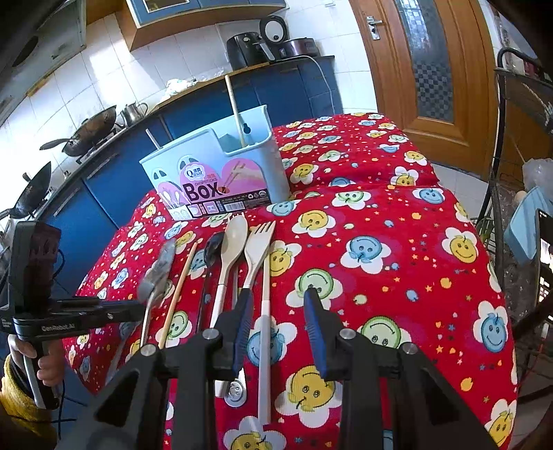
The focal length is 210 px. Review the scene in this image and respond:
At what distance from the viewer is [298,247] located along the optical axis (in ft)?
0.598

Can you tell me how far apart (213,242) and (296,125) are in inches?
14.96

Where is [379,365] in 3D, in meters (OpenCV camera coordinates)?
(0.039, 0.048, 0.064)

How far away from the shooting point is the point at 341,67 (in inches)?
42.56

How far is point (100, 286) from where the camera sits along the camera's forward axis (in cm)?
25.6

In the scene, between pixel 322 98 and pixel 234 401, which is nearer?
pixel 234 401

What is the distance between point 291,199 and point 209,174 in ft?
0.358

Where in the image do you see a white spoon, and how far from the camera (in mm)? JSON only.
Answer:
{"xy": [233, 235], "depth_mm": 203}

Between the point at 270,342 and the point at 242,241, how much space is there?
97 mm

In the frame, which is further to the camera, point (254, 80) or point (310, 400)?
point (254, 80)

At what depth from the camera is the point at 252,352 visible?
0.128 meters

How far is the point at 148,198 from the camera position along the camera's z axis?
0.426 metres

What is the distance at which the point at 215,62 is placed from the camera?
3.374 feet

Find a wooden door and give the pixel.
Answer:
(425, 69)

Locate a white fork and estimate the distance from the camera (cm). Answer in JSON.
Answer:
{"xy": [258, 246], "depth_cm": 18.7}

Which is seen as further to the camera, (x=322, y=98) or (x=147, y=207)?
(x=322, y=98)

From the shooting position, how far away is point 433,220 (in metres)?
0.153

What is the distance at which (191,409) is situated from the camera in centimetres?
4.1

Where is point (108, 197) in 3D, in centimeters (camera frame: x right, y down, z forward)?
(-62.6, -16.0, 59.0)

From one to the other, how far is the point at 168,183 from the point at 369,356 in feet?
0.942
